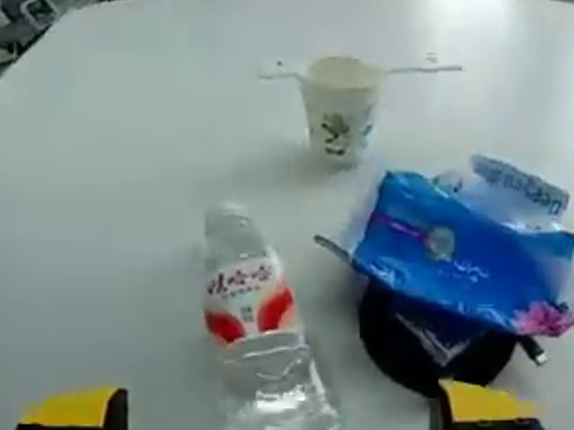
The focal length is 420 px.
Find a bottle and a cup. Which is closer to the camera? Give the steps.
Bottle: pixel (256, 360), depth ≈ 18.2 cm
Cup: pixel (341, 108), depth ≈ 32.3 cm
Comparison: 18.2 < 32.3
Closer to the camera: bottle
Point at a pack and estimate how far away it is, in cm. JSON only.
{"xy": [462, 256], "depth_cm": 22.0}
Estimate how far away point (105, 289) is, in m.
0.274
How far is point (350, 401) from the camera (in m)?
0.214
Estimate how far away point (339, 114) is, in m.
0.326
